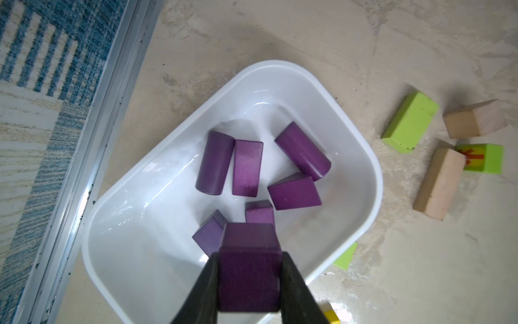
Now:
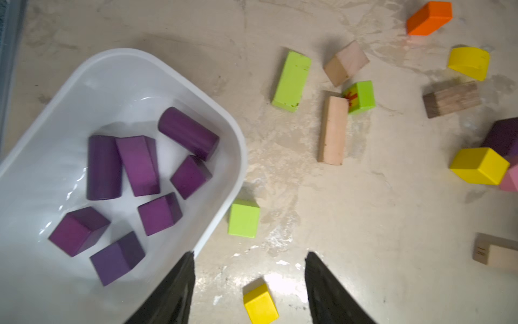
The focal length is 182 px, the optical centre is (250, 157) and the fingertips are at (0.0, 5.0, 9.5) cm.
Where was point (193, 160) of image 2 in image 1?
[312, 182]
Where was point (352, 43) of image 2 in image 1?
[493, 101]
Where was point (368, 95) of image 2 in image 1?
[496, 160]
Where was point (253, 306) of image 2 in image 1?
out of view
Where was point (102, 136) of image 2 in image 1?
[222, 134]
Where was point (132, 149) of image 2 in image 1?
[247, 153]
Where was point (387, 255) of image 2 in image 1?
[459, 320]
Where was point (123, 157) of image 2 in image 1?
[236, 158]
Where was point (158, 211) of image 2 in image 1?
[263, 217]
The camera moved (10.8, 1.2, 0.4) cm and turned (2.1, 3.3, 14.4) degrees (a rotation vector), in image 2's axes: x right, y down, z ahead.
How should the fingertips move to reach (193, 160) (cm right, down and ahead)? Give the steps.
Same point in image 1: (312, 182)
Lens distortion: small
Without the rotation = (312, 182) rotated by (-2.1, -3.3, -14.4) degrees = (306, 174)
Parallax in x = 306 - 193 = 113 px
Pixels from centre = 306 - 250 = 56 px
Depth = (focal length * move right - pixels from centre * move ahead) / parallax = (182 * 10.8 - 56 * 0.4) / 113 = (1965.6 - 22.4) / 113 = 1943.2 / 113 = 17.2 cm
Right of the camera = (x - centre x) * depth / focal length = (193 - 250) * 17.2 / 182 = -5.4 cm
Down from the camera = (y - centre y) * depth / focal length = (160 - 157) * 17.2 / 182 = 0.3 cm
From the fingertips = (right, down, depth) - fingertips = (-5.4, 0.3, 17.2) - (0.0, 5.0, 9.5) = (-5.4, -4.7, 7.7) cm
Is that point where the fingertips would close? no
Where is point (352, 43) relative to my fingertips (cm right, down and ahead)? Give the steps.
Same point in image 1: (493, 101)
Lens distortion: small
Without the rotation = (493, 101) rotated by (-2.1, -3.3, -14.4) degrees = (444, 59)
Parallax in x = 444 - 352 = 92 px
Pixels from centre = 444 - 250 = 194 px
Depth = (focal length * move right - pixels from centre * move ahead) / parallax = (182 * 10.8 - 194 * 0.4) / 92 = (1965.6 - 77.6) / 92 = 1888 / 92 = 20.5 cm
Right of the camera ≈ 11.5 cm
Down from the camera ≈ -12.1 cm
From the fingertips = (right, down, depth) - fingertips = (11.5, -12.1, 20.5) - (0.0, 5.0, 9.5) = (11.5, -17.1, 11.0) cm
Is that point where the fingertips would close? no
